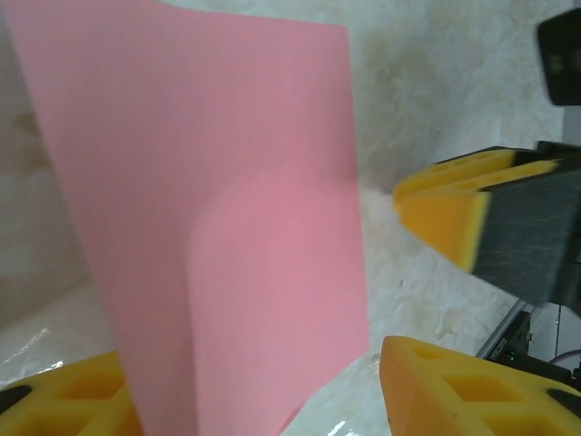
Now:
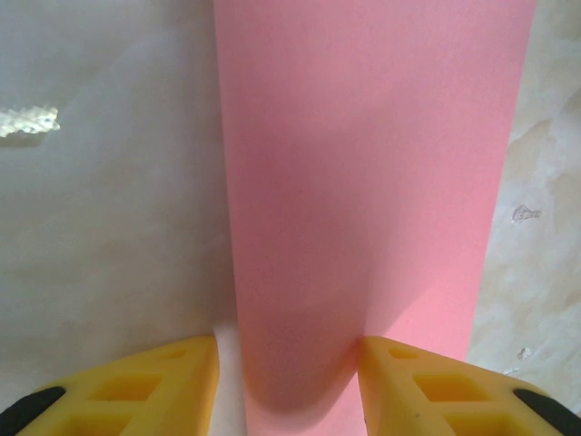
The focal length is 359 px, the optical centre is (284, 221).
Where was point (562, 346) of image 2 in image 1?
[421, 279]
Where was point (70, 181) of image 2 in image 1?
[184, 169]
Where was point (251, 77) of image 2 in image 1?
[261, 118]
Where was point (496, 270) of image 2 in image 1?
[378, 225]
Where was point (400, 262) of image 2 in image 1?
[332, 217]
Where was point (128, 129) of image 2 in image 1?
[210, 143]
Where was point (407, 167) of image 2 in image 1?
[328, 164]
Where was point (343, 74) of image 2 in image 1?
[298, 117]
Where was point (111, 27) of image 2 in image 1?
[205, 96]
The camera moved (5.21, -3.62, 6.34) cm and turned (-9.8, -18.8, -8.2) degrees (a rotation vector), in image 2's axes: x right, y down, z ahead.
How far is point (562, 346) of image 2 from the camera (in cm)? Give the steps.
Same point in image 1: (421, 279)
Lens distortion: small
Without the rotation = (421, 279) rotated by (9.8, 18.8, 8.2) degrees = (569, 254)
Disparity in y = 254 − 346 = -92 px
Pixels from centre = 254 − 221 = 33 px
Depth = (focal length × move down − pixels from centre × move ahead) / disparity = (359 × (-3.62) − 33 × 6.34) / (-92) = (-1299.58 − 209.22) / (-92) = -1508.8 / (-92) = 16.4 cm
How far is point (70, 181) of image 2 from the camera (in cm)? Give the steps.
Same point in image 1: (184, 169)
Lens distortion: small
Without the rotation = (184, 169) rotated by (9.8, 18.8, 8.2) degrees = (315, 101)
Disparity in x = 315 − 70 = 245 px
Pixels from centre = 315 − 284 = 31 px
Depth = (focal length × move right − pixels from centre × move ahead) / disparity = (359 × 5.21 − 31 × 6.34) / 245 = (1870.39 − 196.54) / 245 = 1673.85 / 245 = 6.8 cm
